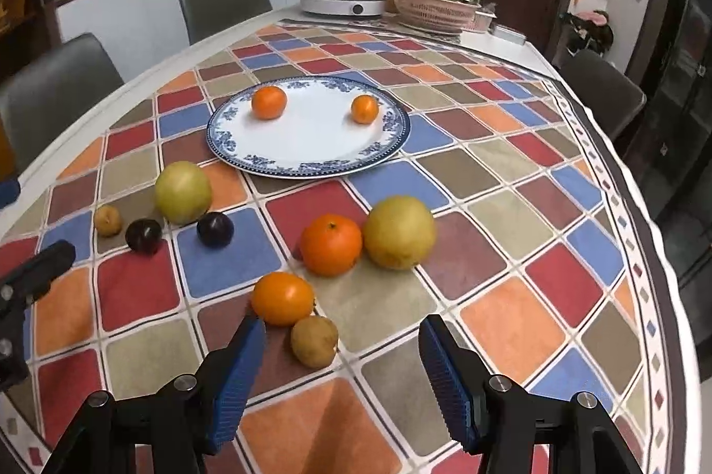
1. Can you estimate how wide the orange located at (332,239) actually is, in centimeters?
Around 4.0 cm
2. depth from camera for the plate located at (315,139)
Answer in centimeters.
Around 31.3 cm
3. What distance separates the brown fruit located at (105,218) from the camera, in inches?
Around 8.3 in
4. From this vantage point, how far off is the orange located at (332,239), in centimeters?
Around 19.6 cm
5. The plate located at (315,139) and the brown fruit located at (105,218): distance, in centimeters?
Around 21.3 cm
